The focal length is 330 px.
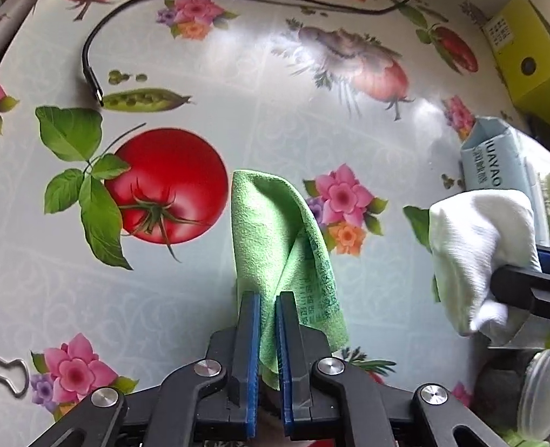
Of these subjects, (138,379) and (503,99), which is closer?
(138,379)

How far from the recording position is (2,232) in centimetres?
13.8

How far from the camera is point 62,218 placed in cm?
15.1

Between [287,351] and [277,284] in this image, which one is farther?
[277,284]

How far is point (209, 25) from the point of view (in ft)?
0.68

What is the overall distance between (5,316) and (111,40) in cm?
18.5

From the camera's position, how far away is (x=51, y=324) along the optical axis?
137mm

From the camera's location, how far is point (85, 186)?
159mm

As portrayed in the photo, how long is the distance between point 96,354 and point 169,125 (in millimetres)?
133

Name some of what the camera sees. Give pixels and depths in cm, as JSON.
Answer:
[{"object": "patterned tablecloth", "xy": [212, 33], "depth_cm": 20.6}, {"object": "green cloth", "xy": [277, 233], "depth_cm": 13.7}]

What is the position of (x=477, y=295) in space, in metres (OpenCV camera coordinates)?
(0.083, 0.029, 0.115)

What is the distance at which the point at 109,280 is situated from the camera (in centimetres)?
15.3

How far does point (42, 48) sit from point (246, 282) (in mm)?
196

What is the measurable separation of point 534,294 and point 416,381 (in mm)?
109

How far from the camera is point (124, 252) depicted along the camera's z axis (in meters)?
0.16

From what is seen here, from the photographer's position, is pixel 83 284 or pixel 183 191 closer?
pixel 83 284

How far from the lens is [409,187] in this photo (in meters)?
0.22

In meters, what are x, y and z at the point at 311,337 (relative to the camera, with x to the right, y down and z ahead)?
(0.011, 0.035, 0.098)
